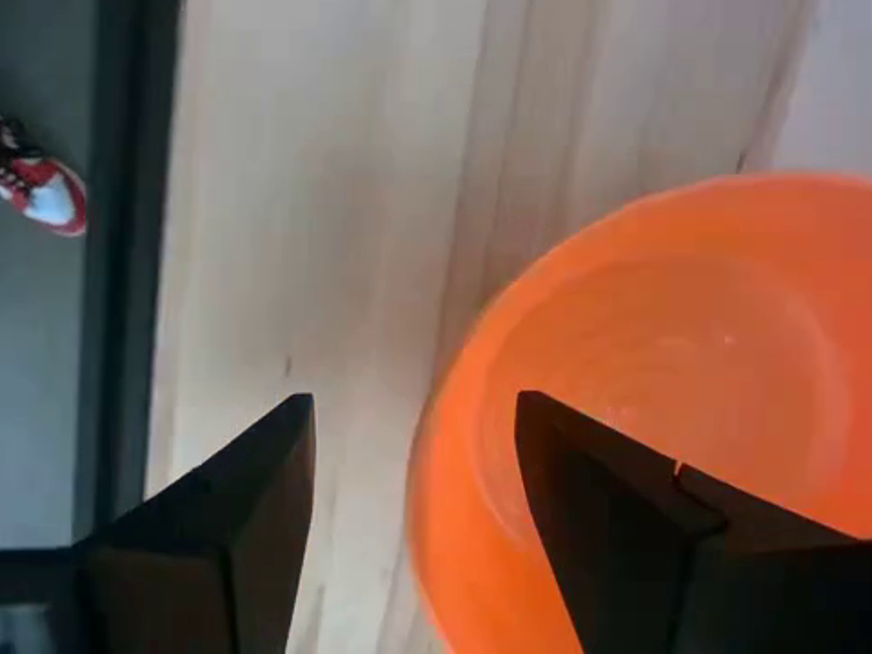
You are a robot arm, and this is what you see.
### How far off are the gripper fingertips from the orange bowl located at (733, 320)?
Approx. 83 millimetres

